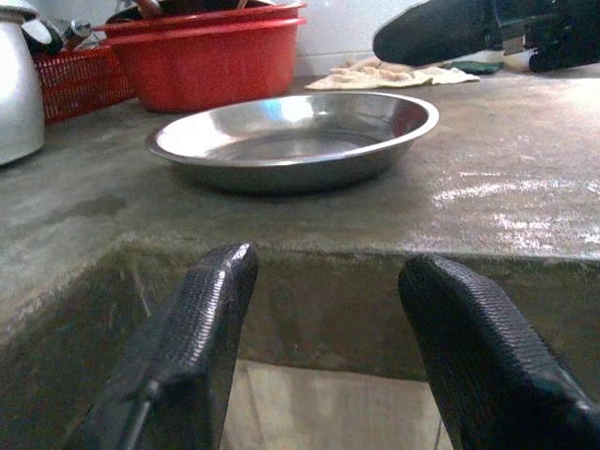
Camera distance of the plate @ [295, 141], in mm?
302 millimetres.
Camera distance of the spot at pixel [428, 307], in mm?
86 millimetres.
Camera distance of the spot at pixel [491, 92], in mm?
432 millimetres.
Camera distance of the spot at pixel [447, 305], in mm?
78 millimetres.
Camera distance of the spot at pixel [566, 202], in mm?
183 millimetres.
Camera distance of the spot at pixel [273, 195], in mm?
215 millimetres.
